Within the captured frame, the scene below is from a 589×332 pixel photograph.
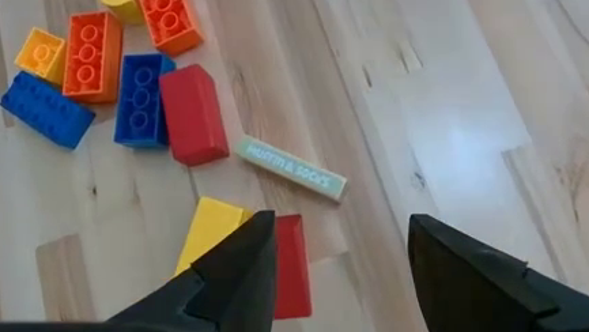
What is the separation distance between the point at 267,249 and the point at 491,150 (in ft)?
0.752

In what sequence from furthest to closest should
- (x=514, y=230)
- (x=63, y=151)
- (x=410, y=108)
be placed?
(x=63, y=151) > (x=410, y=108) > (x=514, y=230)

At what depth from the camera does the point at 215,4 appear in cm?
33.4

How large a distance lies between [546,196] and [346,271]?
130 mm

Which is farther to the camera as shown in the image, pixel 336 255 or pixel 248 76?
pixel 248 76

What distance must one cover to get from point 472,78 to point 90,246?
0.948 ft

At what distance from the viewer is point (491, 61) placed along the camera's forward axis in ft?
0.936

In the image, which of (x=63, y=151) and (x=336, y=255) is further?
(x=63, y=151)

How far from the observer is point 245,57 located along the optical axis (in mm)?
321

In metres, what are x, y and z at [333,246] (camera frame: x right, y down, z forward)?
(0.026, 0.052, 0.286)

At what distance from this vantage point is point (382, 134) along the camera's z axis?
292mm

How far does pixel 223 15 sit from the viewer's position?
33.1 cm

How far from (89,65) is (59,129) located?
0.168 ft

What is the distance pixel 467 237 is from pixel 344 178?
0.178 meters

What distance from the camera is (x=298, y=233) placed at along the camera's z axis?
0.280m

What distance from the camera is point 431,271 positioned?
0.091 meters

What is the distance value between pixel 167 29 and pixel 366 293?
222 mm

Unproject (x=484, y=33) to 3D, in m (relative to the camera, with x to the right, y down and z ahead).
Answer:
(0.127, -0.088, 0.289)

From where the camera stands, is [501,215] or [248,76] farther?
[248,76]

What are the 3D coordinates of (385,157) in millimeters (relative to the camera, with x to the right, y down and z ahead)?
(60, -6, 289)

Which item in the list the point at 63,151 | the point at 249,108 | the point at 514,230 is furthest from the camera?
the point at 63,151

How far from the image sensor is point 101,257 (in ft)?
1.039

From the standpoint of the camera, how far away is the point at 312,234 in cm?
29.0
